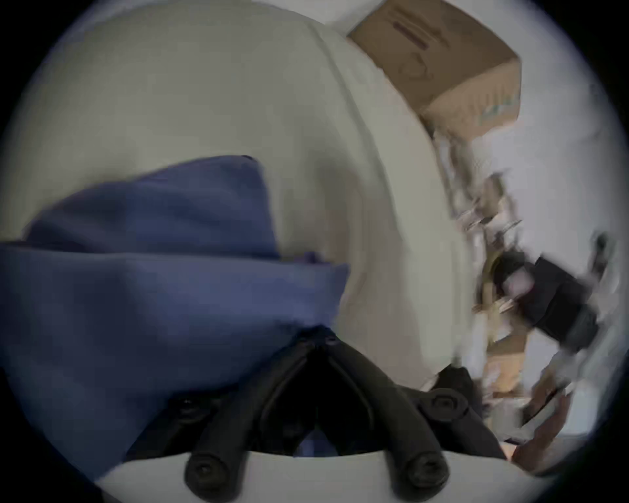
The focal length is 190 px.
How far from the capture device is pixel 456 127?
35.0 cm

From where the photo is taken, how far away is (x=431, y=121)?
0.926ft
